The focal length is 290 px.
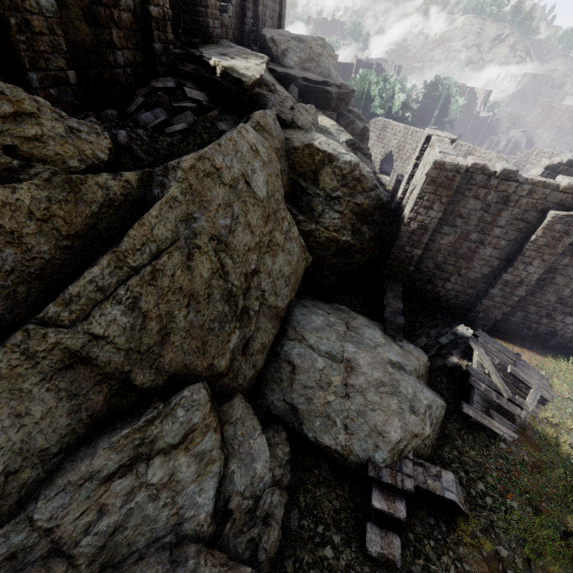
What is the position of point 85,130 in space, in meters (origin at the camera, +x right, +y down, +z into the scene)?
(-4.17, -3.24, 5.94)

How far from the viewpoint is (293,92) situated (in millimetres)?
17156

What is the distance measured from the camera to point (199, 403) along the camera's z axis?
657 cm

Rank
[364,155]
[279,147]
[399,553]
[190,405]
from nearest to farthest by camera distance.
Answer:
[190,405] → [399,553] → [279,147] → [364,155]

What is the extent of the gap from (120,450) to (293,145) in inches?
458

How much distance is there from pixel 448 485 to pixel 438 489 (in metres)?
0.35

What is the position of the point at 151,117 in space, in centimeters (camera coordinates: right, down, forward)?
(-437, -548, 930)

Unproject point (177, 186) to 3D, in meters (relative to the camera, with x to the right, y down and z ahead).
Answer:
(-2.61, -2.39, 6.87)

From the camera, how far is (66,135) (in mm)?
5582

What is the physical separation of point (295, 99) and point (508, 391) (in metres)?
17.5

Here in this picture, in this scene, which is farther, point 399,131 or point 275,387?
point 399,131

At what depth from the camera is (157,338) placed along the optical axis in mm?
6250

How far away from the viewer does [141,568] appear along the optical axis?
5133 mm

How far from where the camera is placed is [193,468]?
612cm

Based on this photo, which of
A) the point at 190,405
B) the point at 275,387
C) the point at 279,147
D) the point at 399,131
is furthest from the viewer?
the point at 399,131

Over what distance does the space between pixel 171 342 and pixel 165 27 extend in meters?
11.6

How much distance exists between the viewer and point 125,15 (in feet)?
29.8

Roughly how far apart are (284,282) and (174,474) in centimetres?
647

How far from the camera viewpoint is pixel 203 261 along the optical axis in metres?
7.35

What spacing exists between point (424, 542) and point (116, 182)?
460 inches

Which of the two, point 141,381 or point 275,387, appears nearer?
point 141,381

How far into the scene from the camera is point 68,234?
558 centimetres

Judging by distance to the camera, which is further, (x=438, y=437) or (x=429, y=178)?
(x=429, y=178)
